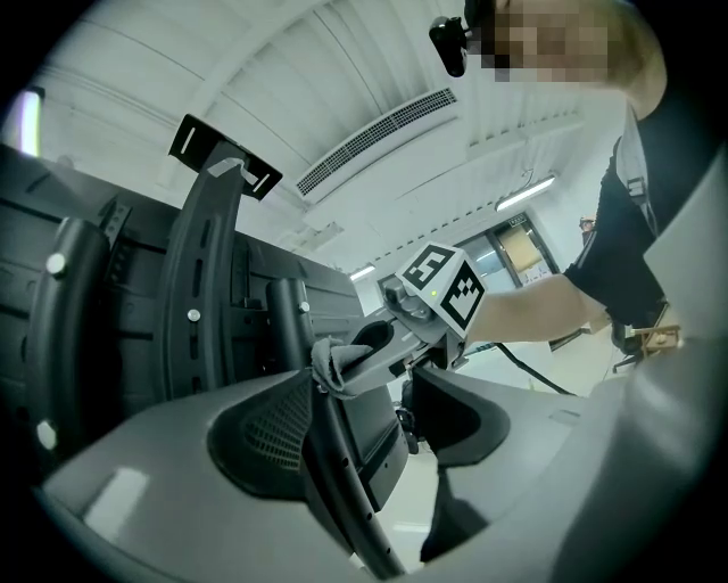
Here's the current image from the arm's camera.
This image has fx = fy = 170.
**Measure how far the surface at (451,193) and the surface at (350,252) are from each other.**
1.88 m

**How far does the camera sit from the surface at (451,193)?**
2.16 m

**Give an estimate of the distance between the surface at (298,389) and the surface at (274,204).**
1.96 m

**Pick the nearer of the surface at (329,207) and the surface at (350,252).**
The surface at (329,207)

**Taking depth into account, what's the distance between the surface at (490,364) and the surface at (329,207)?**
3.49 m

